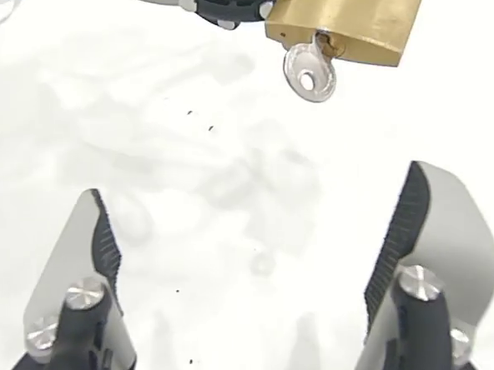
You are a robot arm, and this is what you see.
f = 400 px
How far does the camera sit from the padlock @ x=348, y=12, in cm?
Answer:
12.7
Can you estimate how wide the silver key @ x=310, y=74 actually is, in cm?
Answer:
1.6
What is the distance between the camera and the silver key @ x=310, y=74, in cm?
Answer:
13.2
